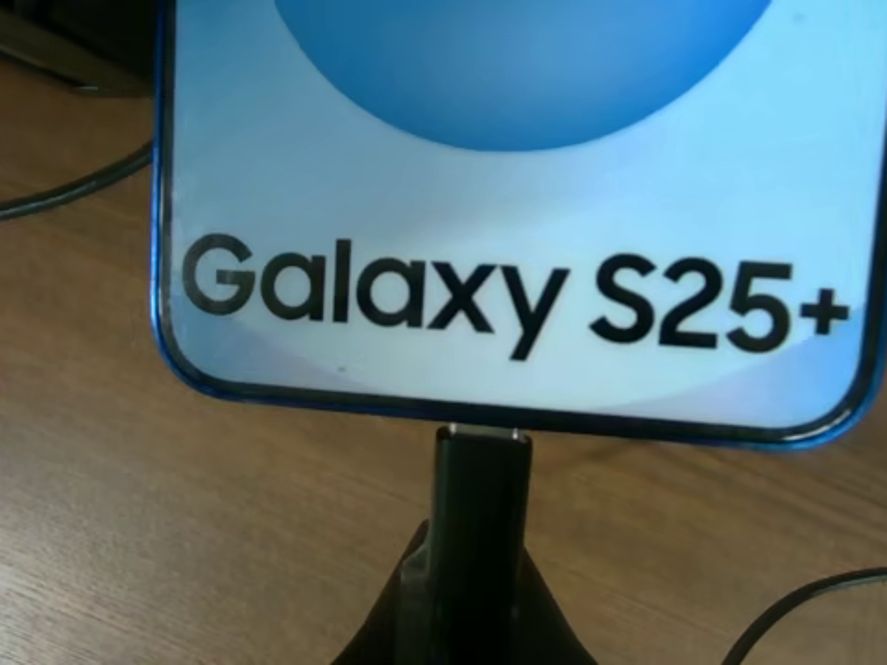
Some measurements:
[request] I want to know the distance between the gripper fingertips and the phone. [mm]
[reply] 59 millimetres
